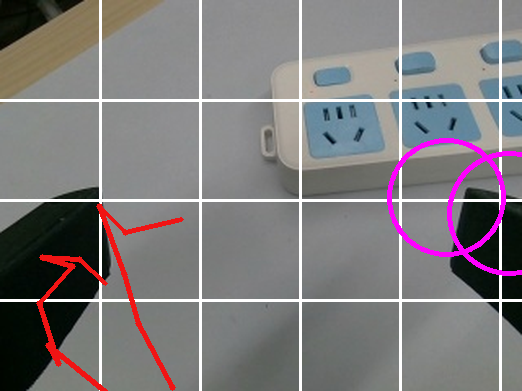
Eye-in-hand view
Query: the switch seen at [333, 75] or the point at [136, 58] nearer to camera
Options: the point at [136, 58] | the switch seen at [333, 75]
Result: the switch seen at [333, 75]
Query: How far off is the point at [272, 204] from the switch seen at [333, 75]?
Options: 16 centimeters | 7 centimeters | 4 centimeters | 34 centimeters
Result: 7 centimeters
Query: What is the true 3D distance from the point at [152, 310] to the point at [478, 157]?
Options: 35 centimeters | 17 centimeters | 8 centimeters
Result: 17 centimeters
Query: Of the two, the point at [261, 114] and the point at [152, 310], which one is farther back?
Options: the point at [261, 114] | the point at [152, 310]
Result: the point at [261, 114]
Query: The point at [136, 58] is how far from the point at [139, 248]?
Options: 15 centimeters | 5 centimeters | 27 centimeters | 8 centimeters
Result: 15 centimeters
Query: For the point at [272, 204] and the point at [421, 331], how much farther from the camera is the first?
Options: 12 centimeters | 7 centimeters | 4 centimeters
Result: 4 centimeters
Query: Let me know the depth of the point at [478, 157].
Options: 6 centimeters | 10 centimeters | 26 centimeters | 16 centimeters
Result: 16 centimeters
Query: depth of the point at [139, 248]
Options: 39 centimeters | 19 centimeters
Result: 19 centimeters
